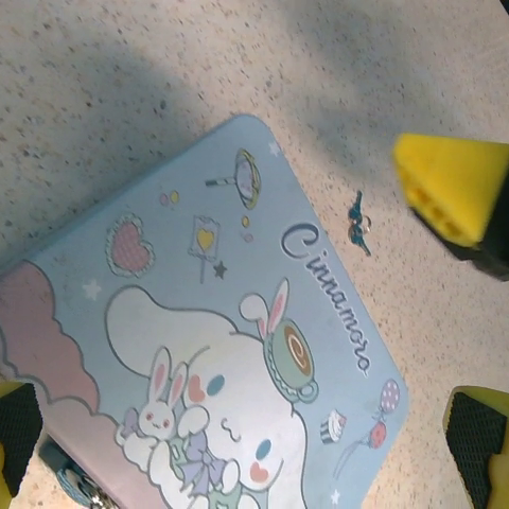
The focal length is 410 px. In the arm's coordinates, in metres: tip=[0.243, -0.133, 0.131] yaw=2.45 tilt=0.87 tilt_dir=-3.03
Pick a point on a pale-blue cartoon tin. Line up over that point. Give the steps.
Pale-blue cartoon tin: pixel (212, 318)
Where the gripper would land: (144, 374)
Offset right in the picture ~ 0.026 m
Offset up in the picture ~ 0.017 m
Picture right, in the arm's axes = (cos(yaw), sin(yaw)) = (cos(2.45), sin(2.45)) = (-0.770, 0.638)
Picture up, in the arm's axes = (-sin(yaw), cos(yaw)) = (-0.638, -0.770)
Move = offset right * picture right + offset up * picture up = 0.026 * (-0.770, 0.638) + 0.017 * (-0.638, -0.770) = (-0.031, 0.003) m
Target = tip + move = (0.243, -0.133) + (-0.031, 0.003) = (0.212, -0.130) m
Length of the move = sqrt((-0.031)**2 + 0.003**2) = 0.031 m
Lined up already (within 0.02 m)? 0.031 >= 0.02, so no
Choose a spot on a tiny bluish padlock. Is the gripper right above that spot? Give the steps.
Tiny bluish padlock: pixel (72, 479)
Where the gripper would land: (144, 374)
Offset right in the picture ~ -0.001 m
Offset up in the picture ~ -0.052 m
Picture right, in the arm's axes = (cos(yaw), sin(yaw)) = (cos(2.45), sin(2.45)) = (-0.770, 0.638)
Picture up, in the arm's axes = (-sin(yaw), cos(yaw)) = (-0.638, -0.770)
Move = offset right * picture right + offset up * picture up = -0.001 * (-0.770, 0.638) + (-0.052) * (-0.638, -0.770) = (0.034, 0.039) m
Target = tip + move = (0.243, -0.133) + (0.034, 0.039) = (0.277, -0.094) m
Length of the move = sqrt(0.034**2 + 0.039**2) = 0.052 m
Lined up (within 0.02 m)? 0.052 >= 0.02, so no
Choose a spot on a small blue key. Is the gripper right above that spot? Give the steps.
Small blue key: pixel (356, 221)
Where the gripper would land: (144, 374)
Offset right in the picture ~ 0.211 m
Offset up in the picture ~ 0.085 m
Picture right, in the arm's axes = (cos(yaw), sin(yaw)) = (cos(2.45), sin(2.45)) = (-0.770, 0.638)
Picture up, in the arm's axes = (-sin(yaw), cos(yaw)) = (-0.638, -0.770)
Move = offset right * picture right + offset up * picture up = 0.211 * (-0.770, 0.638) + 0.085 * (-0.638, -0.770) = (-0.217, 0.069) m
Target = tip + move = (0.243, -0.133) + (-0.217, 0.069) = (0.026, -0.064) m
Length of the move = sqrt((-0.217)**2 + 0.069**2) = 0.228 m
Lined up (within 0.02 m)? 0.228 >= 0.02, so no
